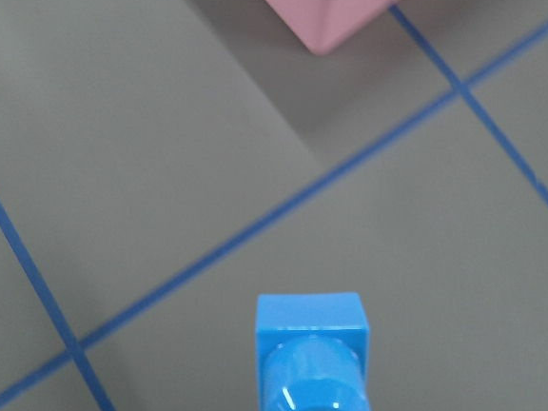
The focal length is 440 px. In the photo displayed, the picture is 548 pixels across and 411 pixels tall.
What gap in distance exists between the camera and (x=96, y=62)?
1.337 ft

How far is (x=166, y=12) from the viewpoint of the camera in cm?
41.8

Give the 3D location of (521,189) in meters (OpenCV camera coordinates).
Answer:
(0.218, -0.014, 0.387)

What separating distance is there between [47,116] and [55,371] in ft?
0.71

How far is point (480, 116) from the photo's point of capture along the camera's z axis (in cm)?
40.2

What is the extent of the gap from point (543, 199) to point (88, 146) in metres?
0.40

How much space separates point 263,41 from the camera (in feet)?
1.36

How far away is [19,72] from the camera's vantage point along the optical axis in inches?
15.95

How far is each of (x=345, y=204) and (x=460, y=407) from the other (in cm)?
18.8

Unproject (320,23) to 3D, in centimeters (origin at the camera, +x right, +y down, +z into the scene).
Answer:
(3.9, -15.6, 38.2)

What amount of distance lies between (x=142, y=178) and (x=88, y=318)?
12.4cm

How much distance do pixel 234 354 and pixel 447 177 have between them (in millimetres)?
237

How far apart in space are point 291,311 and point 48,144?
0.33 m

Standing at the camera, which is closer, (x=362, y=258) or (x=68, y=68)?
(x=362, y=258)

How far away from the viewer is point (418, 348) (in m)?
0.36

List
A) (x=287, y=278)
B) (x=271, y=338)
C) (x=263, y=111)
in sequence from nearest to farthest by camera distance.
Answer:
(x=271, y=338) → (x=287, y=278) → (x=263, y=111)

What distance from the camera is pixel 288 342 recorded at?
140 mm

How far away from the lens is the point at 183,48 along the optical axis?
0.41 meters

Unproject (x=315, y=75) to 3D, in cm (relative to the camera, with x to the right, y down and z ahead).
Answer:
(3.8, -11.9, 40.8)

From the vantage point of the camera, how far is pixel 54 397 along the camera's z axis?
1.129ft

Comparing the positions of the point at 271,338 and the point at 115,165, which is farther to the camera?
the point at 115,165

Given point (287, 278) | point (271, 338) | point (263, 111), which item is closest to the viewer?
point (271, 338)

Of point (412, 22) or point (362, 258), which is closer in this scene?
point (362, 258)
